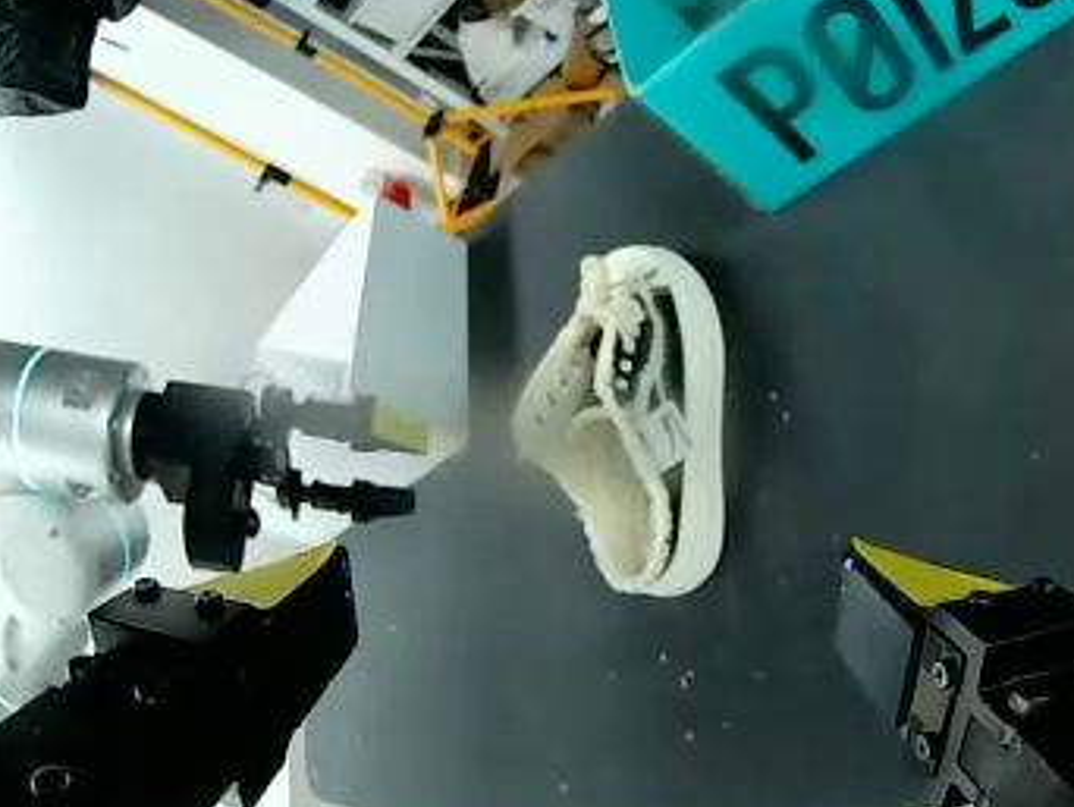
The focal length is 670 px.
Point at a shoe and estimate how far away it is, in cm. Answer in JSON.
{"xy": [620, 403], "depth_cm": 39.3}
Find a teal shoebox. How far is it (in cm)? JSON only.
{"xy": [780, 42], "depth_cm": 36.2}
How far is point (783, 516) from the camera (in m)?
0.381
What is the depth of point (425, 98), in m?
2.619
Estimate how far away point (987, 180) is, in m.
0.356
